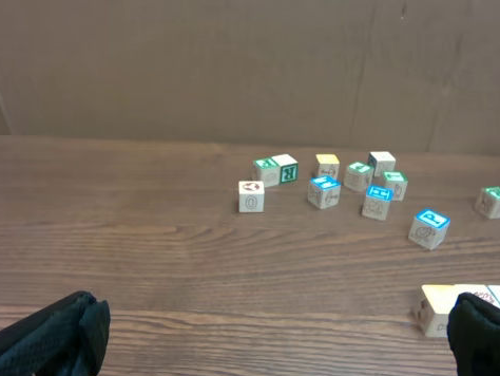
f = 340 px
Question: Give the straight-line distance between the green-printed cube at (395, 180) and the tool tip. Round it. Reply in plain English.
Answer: I estimate 16 inches.

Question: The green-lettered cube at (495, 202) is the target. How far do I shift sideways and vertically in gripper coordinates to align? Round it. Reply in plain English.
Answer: Aligning the claw with the green-lettered cube at (495, 202) in the tool frame takes 12 inches to the right and 5 inches down.

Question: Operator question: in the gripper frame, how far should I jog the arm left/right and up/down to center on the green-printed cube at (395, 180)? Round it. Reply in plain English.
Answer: Aligning the claw with the green-printed cube at (395, 180) in the gripper's frame takes 7 inches to the right and 5 inches down.

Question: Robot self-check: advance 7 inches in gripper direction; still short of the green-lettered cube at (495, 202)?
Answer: Yep.

